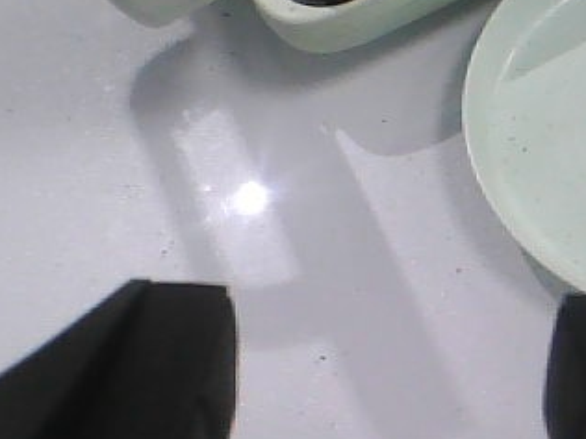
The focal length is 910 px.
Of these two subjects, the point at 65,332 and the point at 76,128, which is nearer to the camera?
the point at 65,332

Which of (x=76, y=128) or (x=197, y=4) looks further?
(x=76, y=128)

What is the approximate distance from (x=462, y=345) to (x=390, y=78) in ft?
0.422

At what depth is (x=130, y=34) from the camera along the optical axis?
0.466 metres

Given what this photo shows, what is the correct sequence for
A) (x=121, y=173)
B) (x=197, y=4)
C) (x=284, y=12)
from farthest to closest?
(x=121, y=173)
(x=284, y=12)
(x=197, y=4)

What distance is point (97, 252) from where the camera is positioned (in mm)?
419

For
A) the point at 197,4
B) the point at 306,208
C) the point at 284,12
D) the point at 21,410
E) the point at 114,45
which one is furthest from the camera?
the point at 114,45

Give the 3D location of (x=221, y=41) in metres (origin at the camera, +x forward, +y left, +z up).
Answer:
(0.448, 0.035, 0.087)

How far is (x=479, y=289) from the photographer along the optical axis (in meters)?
0.364

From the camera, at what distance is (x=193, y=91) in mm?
441

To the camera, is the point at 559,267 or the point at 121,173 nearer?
the point at 559,267

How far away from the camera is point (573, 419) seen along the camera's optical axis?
0.102 m

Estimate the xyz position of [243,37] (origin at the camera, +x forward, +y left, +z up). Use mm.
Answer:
(446, 24, 89)

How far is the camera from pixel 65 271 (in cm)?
41.9

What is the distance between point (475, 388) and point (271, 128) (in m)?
0.150

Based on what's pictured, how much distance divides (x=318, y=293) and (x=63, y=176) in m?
0.139

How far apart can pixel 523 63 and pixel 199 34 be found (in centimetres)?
16.2

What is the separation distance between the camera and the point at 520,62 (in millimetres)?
391

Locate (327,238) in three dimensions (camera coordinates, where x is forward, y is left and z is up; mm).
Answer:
(391, -15, -8)

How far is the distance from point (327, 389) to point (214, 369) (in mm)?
265

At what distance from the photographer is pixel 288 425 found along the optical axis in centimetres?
36.5

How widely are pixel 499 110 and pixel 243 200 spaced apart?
11.9cm

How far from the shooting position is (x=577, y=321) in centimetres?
10.7
